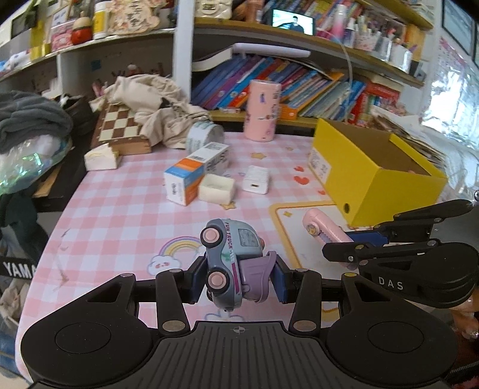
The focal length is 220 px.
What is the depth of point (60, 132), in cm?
36.5
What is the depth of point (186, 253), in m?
0.284
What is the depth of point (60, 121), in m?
0.351
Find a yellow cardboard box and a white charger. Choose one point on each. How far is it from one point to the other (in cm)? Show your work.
Yellow cardboard box: pixel (371, 170), depth ≈ 29.5 cm
White charger: pixel (256, 179), depth ≈ 39.5 cm
Difference across the image ≈ 17.1 cm
Depth difference = 39.5 - 29.5 = 10.0 cm
Total distance = sqrt(difference across the image^2 + depth difference^2) = sqrt(17.1^2 + 10.0^2) = 19.8 cm
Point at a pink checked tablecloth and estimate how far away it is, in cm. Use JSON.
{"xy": [119, 209], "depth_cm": 33.5}
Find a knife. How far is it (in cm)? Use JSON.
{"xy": [326, 230], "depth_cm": 20.6}
